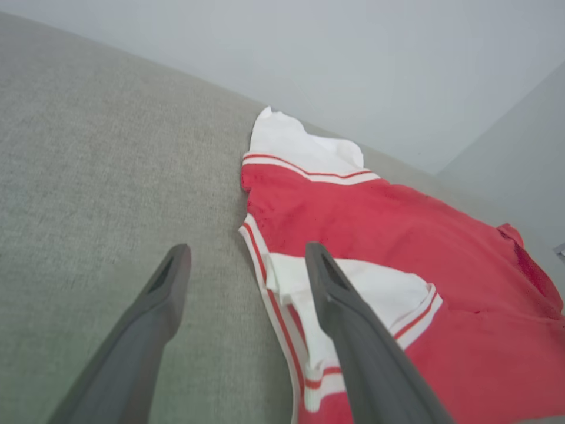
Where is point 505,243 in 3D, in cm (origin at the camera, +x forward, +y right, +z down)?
(39.9, 29.5, 4.2)

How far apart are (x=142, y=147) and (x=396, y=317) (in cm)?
21.9

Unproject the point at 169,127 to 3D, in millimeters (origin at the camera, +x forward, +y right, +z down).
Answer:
(244, -98, -74)

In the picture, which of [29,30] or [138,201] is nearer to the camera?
[138,201]

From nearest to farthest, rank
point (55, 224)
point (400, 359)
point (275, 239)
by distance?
1. point (400, 359)
2. point (55, 224)
3. point (275, 239)

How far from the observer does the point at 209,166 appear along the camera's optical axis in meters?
0.235

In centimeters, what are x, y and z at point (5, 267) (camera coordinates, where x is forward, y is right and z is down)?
(12.3, -13.5, 2.7)

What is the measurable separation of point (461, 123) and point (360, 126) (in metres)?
0.242

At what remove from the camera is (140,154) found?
20.8 cm

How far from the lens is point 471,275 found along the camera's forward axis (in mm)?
306

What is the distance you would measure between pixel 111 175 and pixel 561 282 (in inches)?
25.98

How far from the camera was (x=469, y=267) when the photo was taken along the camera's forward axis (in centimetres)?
31.5

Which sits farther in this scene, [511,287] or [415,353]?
[511,287]

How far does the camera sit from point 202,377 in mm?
140

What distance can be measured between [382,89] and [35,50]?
1.893 feet

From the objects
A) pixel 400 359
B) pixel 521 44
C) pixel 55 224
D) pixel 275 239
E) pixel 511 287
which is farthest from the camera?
pixel 521 44

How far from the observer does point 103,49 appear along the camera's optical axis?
28.8 cm

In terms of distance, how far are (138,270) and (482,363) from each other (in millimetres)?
265

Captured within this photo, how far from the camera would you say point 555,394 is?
0.831ft

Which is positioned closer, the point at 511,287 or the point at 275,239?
the point at 275,239

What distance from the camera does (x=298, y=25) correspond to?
50.1 cm

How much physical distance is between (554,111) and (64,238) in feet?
3.210

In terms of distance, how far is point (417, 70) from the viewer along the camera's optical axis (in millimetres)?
593
